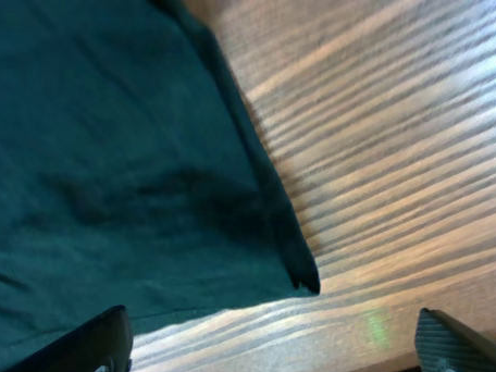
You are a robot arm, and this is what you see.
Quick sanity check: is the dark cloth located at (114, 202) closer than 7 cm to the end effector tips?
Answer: No
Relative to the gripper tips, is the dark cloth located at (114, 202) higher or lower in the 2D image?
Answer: Higher
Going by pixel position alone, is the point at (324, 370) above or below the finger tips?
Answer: Below
